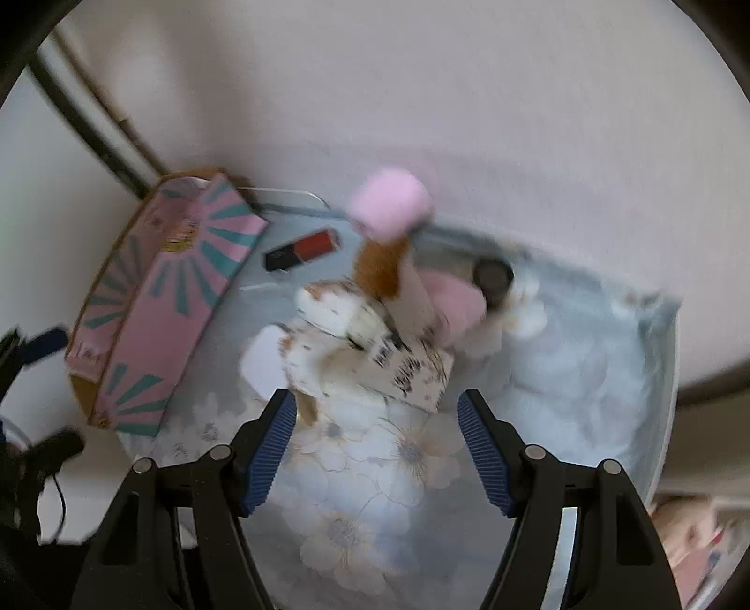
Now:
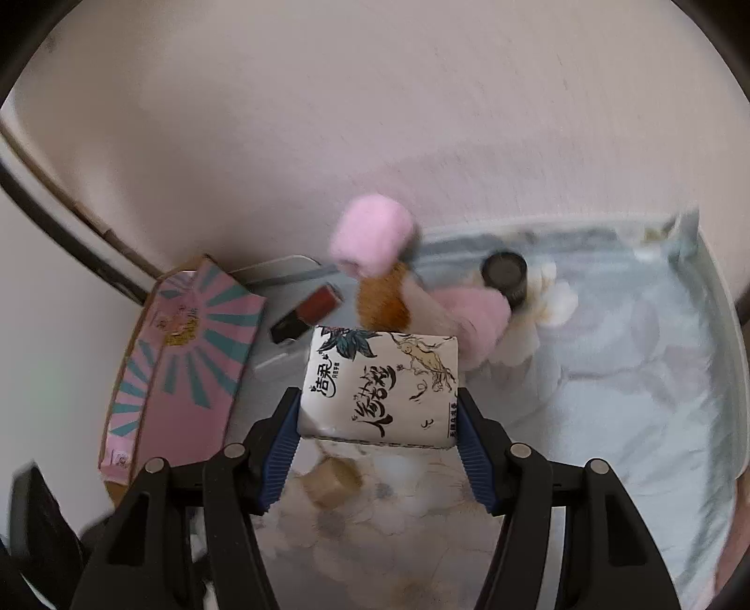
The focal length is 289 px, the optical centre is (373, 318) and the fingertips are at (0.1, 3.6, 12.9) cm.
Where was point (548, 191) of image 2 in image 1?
[557, 225]
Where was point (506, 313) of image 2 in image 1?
[482, 311]
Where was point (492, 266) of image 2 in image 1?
[484, 269]
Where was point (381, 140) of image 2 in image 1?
[430, 127]
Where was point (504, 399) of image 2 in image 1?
[455, 384]
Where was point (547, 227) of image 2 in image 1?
[543, 254]
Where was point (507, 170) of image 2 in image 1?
[530, 195]
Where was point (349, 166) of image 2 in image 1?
[388, 136]
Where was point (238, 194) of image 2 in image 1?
[273, 122]
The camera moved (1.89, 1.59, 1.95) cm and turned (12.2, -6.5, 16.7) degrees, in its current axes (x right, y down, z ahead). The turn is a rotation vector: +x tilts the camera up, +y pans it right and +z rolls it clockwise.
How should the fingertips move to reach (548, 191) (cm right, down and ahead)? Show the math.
Same point in image 1: (557, 225)
Lens distortion: significant, but it mostly cancels in the depth
With the camera's turn undone = (557, 225) rotated by (-12.2, 6.5, -16.7) degrees = (565, 231)
Shift in y = 231 − 191 = 40 px
Pixels from centre = 231 − 318 = -87 px
Depth = (focal length × move down − pixels from centre × move ahead) / shift = (289 × 1.59 − (-87) × 1.95) / 40 = (459.51 − (-169.65)) / 40 = 629.16 / 40 = 15.7 cm
Right of the camera ≈ 11.9 cm
Down from the camera ≈ -8.6 cm
From the fingertips = (right, down, depth) − fingertips = (11.9, -8.6, 15.7) − (0.1, 3.6, 12.9) = (11.8, -12.2, 2.8) cm
Between the fingers? no
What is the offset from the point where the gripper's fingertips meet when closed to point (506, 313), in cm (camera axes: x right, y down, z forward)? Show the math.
Same point in image 1: (482, 311)
Lens distortion: small
With the camera's turn undone = (482, 311) rotated by (-12.2, 6.5, -16.7) degrees = (524, 335)
Shift in y = 335 − 313 = 22 px
Pixels from centre = 335 − 318 = 17 px
Depth = (focal length × move down − pixels from centre × move ahead) / shift = (289 × 1.59 − 17 × 1.95) / 22 = (459.51 − 33.15) / 22 = 426.36 / 22 = 19.4 cm
Right of the camera ≈ 9.7 cm
Down from the camera ≈ -0.4 cm
From the fingertips = (right, down, depth) − fingertips = (9.7, -0.4, 19.4) − (0.1, 3.6, 12.9) = (9.6, -4.0, 6.5) cm
Between the fingers? no
